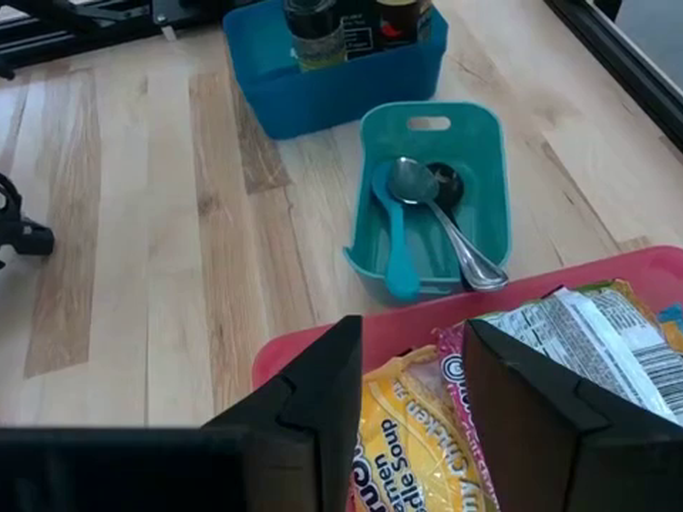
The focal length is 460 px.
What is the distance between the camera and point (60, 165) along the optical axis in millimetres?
460

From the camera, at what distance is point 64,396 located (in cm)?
33.0

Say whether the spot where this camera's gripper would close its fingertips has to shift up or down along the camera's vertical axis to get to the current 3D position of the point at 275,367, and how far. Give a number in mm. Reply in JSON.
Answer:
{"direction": "down", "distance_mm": 41}

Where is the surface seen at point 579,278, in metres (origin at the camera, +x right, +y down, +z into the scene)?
(0.135, 0.012, 0.252)

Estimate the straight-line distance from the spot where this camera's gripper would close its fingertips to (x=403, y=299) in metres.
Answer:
0.143

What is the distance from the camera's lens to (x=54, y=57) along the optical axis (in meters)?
0.562

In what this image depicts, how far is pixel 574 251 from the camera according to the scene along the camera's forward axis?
13.11 inches

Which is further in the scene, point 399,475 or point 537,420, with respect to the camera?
point 399,475

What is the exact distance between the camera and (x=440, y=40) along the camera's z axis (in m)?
0.390

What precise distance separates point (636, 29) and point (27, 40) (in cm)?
218.4

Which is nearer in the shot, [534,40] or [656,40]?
[534,40]

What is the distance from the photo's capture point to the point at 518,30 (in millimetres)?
482

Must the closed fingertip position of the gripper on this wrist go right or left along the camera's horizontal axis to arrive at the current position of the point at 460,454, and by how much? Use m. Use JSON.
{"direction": "right", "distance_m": 0.043}

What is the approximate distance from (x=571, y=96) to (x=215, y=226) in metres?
0.345

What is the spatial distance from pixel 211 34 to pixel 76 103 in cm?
16.7

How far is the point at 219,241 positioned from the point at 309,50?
0.570 feet

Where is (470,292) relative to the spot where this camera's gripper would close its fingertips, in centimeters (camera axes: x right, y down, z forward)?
(5.5, 0.1, 14.7)

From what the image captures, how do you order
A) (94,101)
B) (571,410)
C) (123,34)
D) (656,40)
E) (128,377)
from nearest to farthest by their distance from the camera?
(571,410)
(128,377)
(94,101)
(123,34)
(656,40)

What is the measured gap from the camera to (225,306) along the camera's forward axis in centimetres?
35.0

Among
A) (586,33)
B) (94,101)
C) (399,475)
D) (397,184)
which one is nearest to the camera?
(399,475)

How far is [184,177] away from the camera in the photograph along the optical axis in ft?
1.409

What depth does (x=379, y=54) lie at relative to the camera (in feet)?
1.255

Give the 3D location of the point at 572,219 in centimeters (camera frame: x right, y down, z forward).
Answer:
(18.0, -2.8, 34.7)

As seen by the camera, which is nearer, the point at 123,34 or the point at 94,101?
the point at 94,101

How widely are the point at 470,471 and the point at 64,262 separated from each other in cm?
35.3

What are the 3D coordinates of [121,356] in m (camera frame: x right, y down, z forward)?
(-0.157, 0.072, 0.341)

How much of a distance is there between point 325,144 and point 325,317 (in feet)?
0.574
